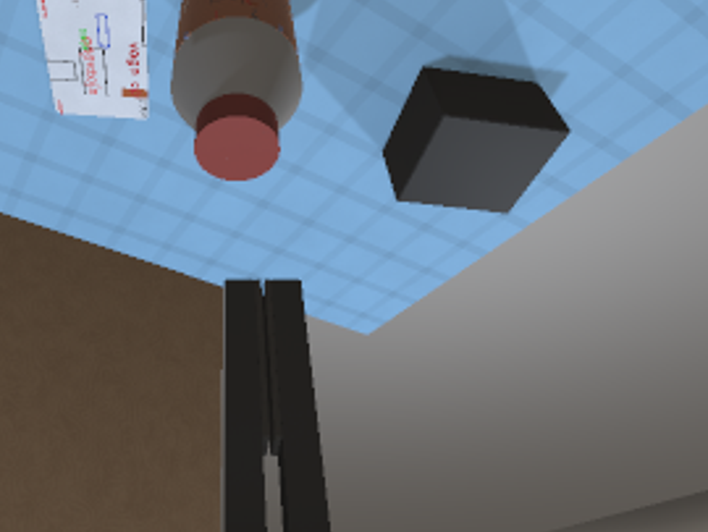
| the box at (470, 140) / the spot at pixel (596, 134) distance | 4 inches. |
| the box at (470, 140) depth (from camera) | 12 inches. |
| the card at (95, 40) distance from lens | 10 inches. |
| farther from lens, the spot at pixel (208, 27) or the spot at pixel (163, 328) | The spot at pixel (163, 328). |
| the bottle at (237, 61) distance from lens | 7 inches. |
